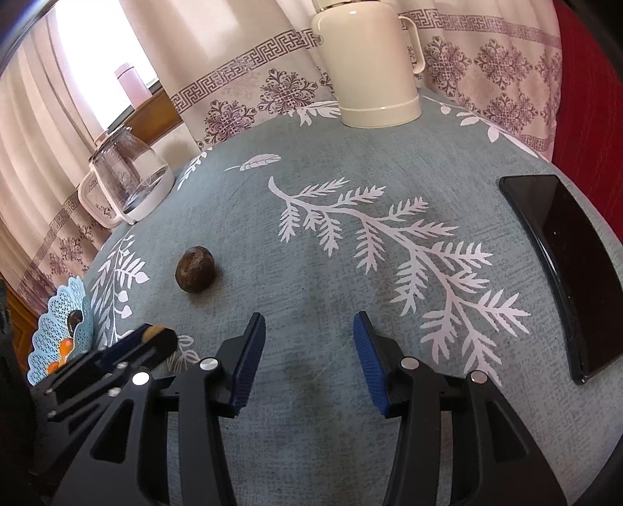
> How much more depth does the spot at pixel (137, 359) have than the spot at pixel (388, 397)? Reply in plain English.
I'd say 4.5 centimeters.
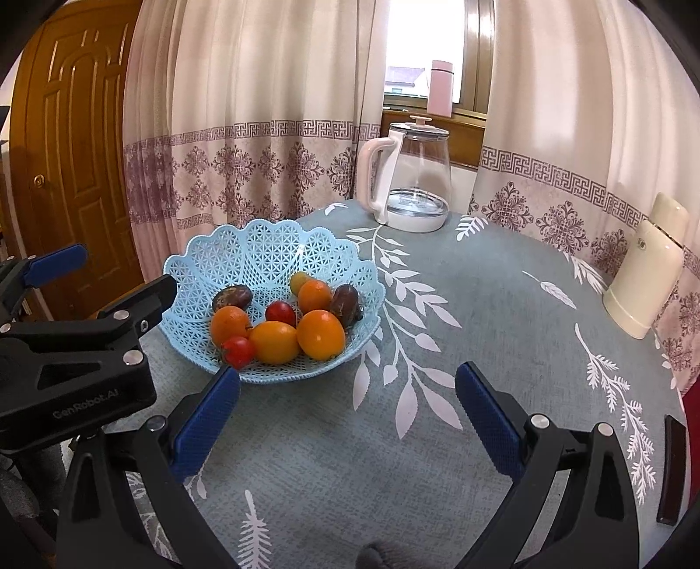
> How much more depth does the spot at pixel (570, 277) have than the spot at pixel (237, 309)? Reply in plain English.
I'd say 16.0 centimeters.
